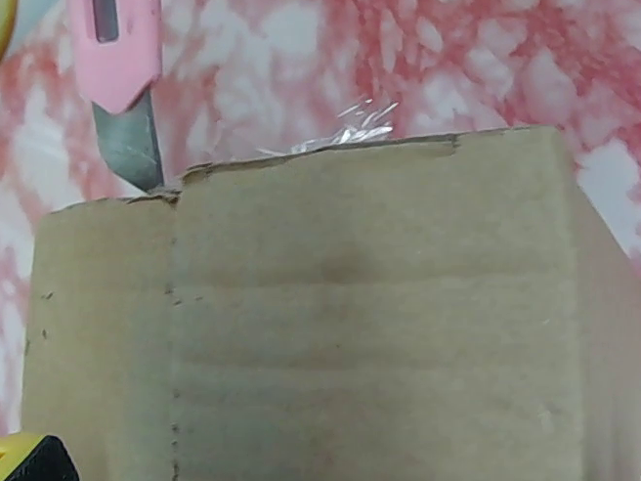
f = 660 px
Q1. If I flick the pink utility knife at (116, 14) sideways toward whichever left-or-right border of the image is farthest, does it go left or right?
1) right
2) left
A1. 1)

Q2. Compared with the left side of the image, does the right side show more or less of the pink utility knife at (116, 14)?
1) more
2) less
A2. 2)

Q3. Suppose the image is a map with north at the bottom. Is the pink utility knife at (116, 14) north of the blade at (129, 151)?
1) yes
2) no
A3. 2)

